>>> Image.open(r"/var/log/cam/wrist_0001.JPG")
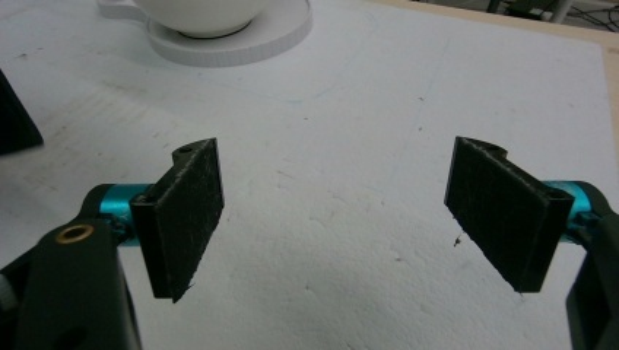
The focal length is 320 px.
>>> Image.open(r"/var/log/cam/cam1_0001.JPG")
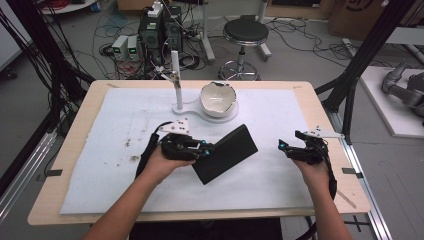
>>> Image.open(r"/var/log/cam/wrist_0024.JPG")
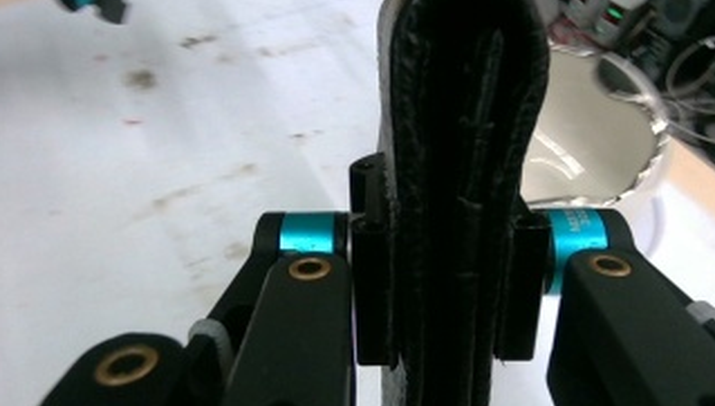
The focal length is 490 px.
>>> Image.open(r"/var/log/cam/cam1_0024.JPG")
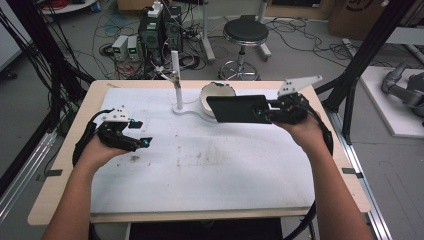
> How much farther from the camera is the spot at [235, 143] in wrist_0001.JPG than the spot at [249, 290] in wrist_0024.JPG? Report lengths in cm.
13.0 centimetres
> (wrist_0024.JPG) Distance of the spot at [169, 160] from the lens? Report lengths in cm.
around 38.6 centimetres
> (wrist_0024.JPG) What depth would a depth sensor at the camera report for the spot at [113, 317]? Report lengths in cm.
around 30.5 centimetres
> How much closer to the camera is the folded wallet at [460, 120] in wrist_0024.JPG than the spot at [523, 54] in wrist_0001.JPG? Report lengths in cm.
20.0 centimetres
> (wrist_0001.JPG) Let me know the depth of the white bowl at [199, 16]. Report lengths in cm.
around 25.4 centimetres
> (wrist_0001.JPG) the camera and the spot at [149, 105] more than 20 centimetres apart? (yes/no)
yes
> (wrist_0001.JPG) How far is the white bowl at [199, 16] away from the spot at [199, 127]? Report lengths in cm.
around 9.8 centimetres
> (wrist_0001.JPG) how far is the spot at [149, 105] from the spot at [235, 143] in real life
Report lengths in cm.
around 8.8 centimetres
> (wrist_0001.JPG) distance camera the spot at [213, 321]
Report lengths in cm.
around 14.0 centimetres
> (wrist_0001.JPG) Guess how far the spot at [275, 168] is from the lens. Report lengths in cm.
around 19.8 centimetres
